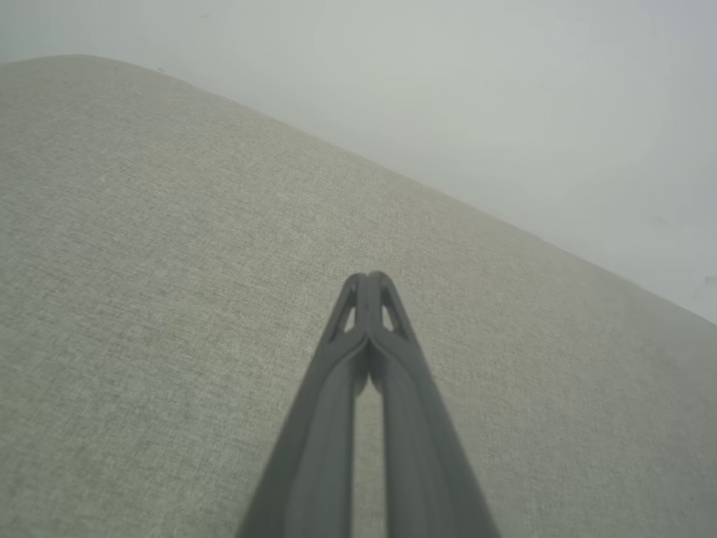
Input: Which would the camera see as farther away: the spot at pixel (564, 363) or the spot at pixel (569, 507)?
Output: The spot at pixel (564, 363).
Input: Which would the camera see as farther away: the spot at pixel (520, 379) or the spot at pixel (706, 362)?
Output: The spot at pixel (706, 362).
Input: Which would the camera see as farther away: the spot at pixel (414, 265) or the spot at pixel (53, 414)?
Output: The spot at pixel (414, 265).
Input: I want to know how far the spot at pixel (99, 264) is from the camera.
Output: 21.6 centimeters.
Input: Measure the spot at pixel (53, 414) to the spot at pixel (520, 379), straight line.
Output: 27.6 centimeters.
